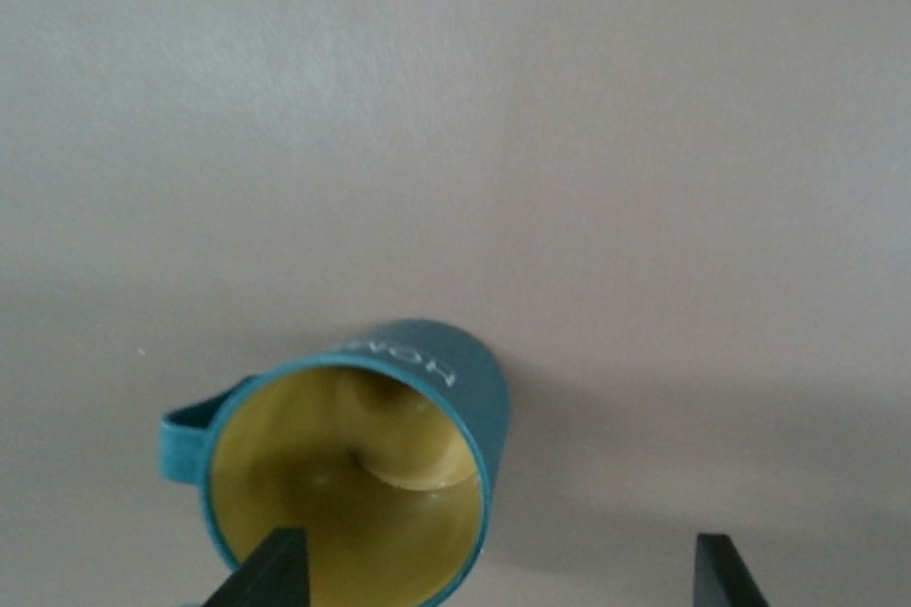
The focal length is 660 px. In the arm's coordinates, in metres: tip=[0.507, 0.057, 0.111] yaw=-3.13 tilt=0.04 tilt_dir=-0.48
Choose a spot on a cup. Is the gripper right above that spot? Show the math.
Cup: pixel (366, 445)
Spot straight below the gripper: (532, 422)
Error right in the image ≈ -0.071 m
Error up in the image ≈ -0.009 m
Image right, in the arm's axes = (cos(yaw), sin(yaw)) = (cos(-3.13), sin(-3.13)) = (-1.000, -0.012)
Image up, in the arm's axes = (-sin(yaw), cos(yaw)) = (0.012, -1.000)
Move = error right * image right + error up * image up = -0.071 * (-1.000, -0.012) + (-0.009) * (0.012, -1.000) = (0.071, 0.010) m
New position = tip + move = (0.507, 0.057) + (0.071, 0.010) = (0.578, 0.067) m
Distance to move = sqrt(0.071^2 + 0.010^2) = 0.072 m
Lined up (within 0.02 m)? 0.072 >= 0.02, so no
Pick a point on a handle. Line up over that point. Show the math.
Handle: pixel (183, 428)
Spot straight below the gripper: (532, 422)
Error right in the image ≈ -0.103 m
Error up in the image ≈ 0.020 m
Image right, in the arm's axes = (cos(yaw), sin(yaw)) = (cos(-3.13), sin(-3.13)) = (-1.000, -0.012)
Image up, in the arm's axes = (-sin(yaw), cos(yaw)) = (0.012, -1.000)
Move = error right * image right + error up * image up = -0.103 * (-1.000, -0.012) + 0.020 * (0.012, -1.000) = (0.103, -0.019) m
New position = tip + move = (0.507, 0.057) + (0.103, -0.019) = (0.610, 0.038) m
Distance to move = sqrt(0.103^2 + (-0.019)^2) = 0.105 m
Lined up already (within 0.02 m)? 0.105 >= 0.02, so no
